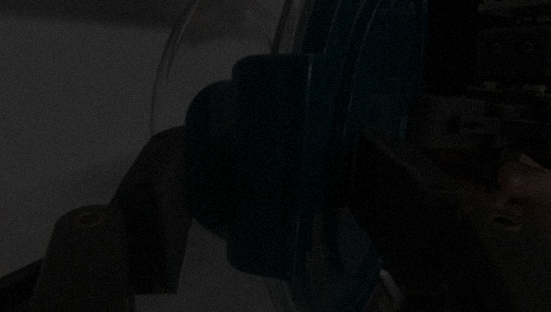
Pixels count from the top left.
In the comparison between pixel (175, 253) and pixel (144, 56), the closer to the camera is pixel (175, 253).
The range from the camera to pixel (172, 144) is 101 mm.
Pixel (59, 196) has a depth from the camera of 164 mm.
